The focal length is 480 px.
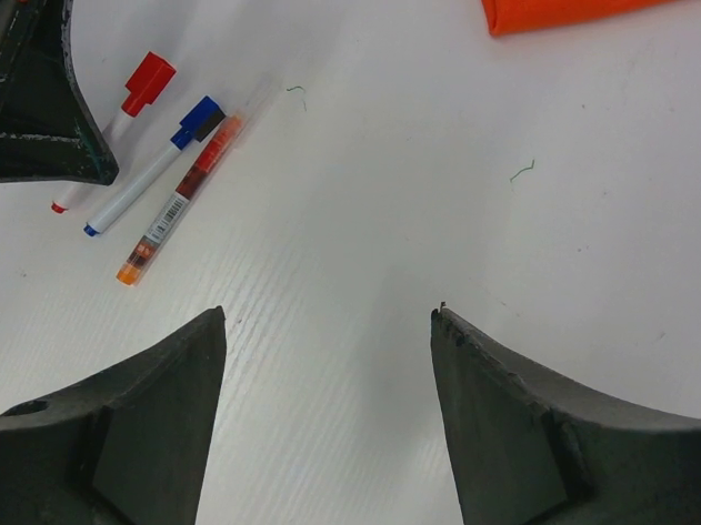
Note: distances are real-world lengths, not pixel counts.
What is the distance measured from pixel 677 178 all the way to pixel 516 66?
0.334 feet

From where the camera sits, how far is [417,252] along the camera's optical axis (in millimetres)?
255

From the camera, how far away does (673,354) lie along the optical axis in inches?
9.31

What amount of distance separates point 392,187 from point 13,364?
0.234 metres

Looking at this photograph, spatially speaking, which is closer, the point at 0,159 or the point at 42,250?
the point at 0,159

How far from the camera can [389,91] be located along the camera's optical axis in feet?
0.891

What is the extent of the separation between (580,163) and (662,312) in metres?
0.085

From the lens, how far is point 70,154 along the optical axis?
234 mm

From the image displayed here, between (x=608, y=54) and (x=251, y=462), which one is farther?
(x=608, y=54)

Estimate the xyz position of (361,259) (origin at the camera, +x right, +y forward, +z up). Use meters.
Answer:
(0.006, 0.256, 0.002)

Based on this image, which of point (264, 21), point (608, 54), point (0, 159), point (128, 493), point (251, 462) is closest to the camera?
point (128, 493)

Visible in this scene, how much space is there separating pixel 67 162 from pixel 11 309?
9.8 cm

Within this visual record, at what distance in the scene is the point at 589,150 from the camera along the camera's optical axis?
25.7cm

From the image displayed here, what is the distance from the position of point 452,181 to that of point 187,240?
14.9 centimetres

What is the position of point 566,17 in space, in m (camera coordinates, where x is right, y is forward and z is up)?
(0.115, 0.260, 0.132)

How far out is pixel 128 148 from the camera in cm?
27.8

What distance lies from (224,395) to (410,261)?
0.395ft

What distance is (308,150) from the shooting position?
0.883ft

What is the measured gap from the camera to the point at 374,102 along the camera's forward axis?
271mm

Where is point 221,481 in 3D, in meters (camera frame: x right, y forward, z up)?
(-0.066, 0.242, -0.112)

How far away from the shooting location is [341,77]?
275 mm

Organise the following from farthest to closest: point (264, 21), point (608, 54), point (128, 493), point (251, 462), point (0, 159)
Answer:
point (264, 21)
point (608, 54)
point (251, 462)
point (0, 159)
point (128, 493)
